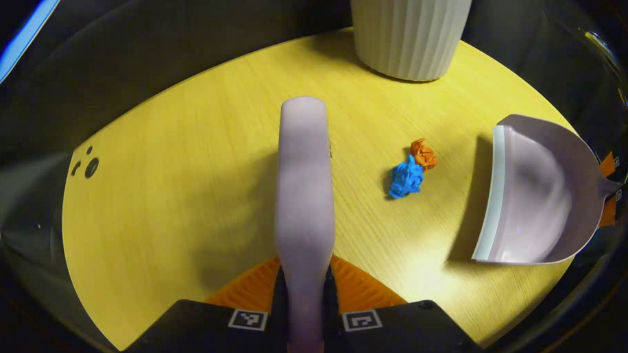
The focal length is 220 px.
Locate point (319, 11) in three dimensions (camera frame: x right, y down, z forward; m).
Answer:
(0.017, -0.358, 0.310)

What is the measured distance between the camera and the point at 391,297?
92 mm

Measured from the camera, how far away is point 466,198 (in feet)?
0.639

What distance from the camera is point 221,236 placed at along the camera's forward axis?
18.6cm

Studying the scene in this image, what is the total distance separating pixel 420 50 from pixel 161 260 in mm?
427

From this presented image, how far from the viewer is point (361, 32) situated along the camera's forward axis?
9.71 inches

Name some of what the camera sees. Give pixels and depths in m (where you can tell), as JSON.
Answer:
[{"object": "broom", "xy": [303, 180]}, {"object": "desk", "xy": [173, 180], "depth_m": 0.215}]

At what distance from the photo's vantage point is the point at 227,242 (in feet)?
0.603

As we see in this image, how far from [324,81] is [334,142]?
117mm

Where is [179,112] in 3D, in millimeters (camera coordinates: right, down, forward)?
(-197, -104, 266)

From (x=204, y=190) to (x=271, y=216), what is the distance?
0.078m

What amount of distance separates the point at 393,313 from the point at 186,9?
434 millimetres

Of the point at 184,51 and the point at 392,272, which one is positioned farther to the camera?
the point at 184,51

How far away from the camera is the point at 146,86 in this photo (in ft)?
0.878

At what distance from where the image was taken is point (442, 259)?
0.171 meters

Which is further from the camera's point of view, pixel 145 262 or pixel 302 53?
pixel 302 53

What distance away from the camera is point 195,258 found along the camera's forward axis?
17.8cm
